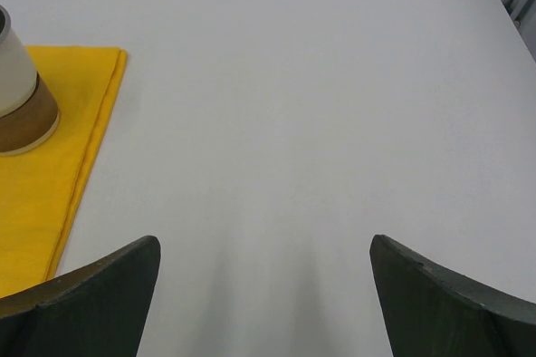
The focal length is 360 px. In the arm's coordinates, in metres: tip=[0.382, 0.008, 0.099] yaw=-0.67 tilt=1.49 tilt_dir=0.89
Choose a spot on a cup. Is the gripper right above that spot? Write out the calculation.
Cup: pixel (7, 85)
Going straight down, the gripper lands at: (262, 309)
Offset right in the picture ≈ -0.169 m
Offset up in the picture ≈ 0.123 m
Picture right, in the arm's axes = (cos(yaw), sin(yaw)) = (cos(-0.67), sin(-0.67)) = (0.784, -0.621)
Picture up, in the arm's axes = (-sin(yaw), cos(yaw)) = (0.621, 0.784)
Move = offset right * picture right + offset up * picture up = -0.169 * (0.784, -0.621) + 0.123 * (0.621, 0.784) = (-0.056, 0.201) m
Goal = tip + move = (0.382, 0.008) + (-0.056, 0.201) = (0.326, 0.209) m
Length of the move = sqrt((-0.056)^2 + 0.201^2) = 0.209 m
Lined up (within 0.02 m)? 0.209 >= 0.02, so no
